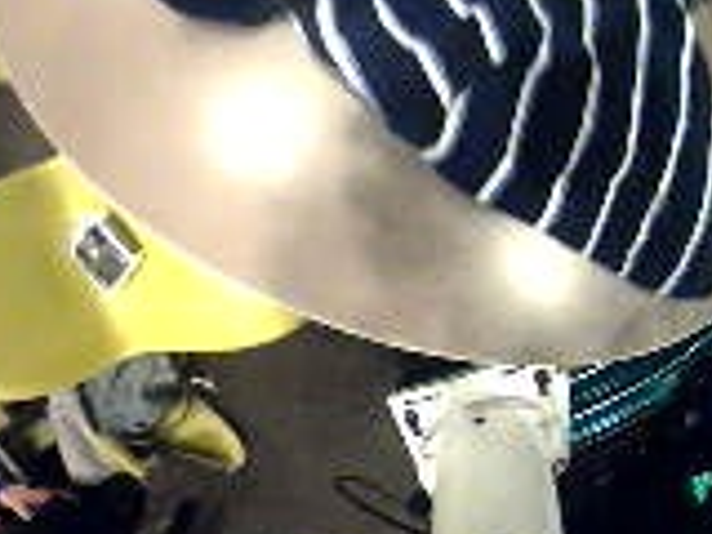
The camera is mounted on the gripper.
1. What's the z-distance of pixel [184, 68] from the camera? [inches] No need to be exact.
5 in
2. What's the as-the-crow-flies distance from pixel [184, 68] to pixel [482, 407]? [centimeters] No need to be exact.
30 cm
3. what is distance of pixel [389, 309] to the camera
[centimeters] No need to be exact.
18 cm
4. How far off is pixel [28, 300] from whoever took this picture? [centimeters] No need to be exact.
46 cm
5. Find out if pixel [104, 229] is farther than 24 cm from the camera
yes
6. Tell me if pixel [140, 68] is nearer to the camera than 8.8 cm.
no
